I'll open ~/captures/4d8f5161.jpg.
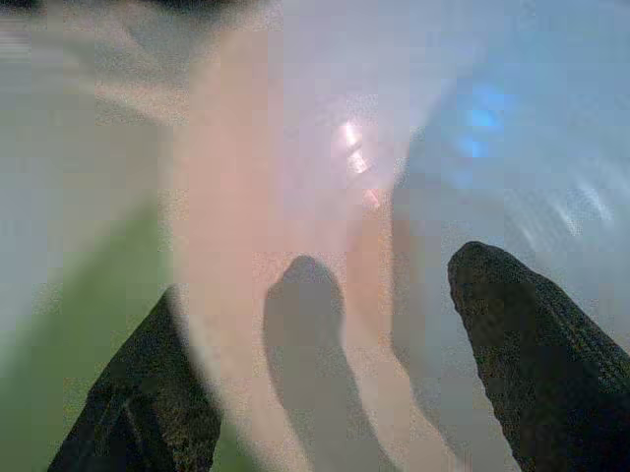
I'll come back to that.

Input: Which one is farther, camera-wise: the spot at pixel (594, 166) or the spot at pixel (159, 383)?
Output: spot at pixel (594, 166)
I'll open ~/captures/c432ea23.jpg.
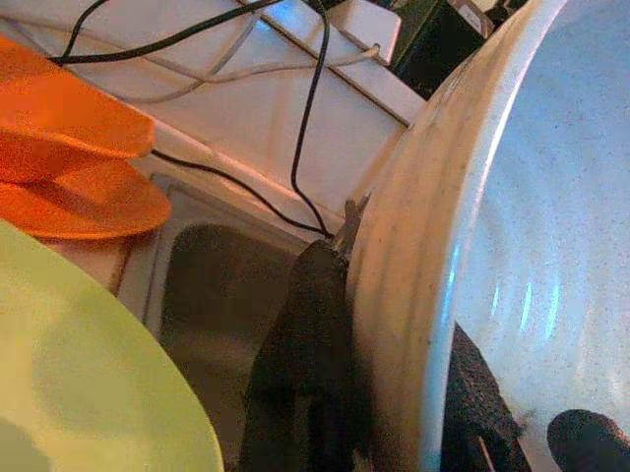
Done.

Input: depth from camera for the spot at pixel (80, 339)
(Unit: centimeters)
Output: 17.9
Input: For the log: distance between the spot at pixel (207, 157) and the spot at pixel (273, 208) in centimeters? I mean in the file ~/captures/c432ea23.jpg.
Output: 10.8
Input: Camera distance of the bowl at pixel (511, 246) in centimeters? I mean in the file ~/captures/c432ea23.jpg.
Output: 14.8
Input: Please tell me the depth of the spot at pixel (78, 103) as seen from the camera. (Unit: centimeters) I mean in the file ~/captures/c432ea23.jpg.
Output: 33.7
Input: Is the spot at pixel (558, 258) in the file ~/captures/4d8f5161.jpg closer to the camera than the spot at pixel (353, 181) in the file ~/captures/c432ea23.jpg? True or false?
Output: true
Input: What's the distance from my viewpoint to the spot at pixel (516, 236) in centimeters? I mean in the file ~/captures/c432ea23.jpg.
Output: 14.7
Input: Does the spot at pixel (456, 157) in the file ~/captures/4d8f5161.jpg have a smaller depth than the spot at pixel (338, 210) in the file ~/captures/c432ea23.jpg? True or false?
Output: true
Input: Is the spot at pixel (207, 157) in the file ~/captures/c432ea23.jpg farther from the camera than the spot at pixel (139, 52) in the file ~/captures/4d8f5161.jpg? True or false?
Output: true
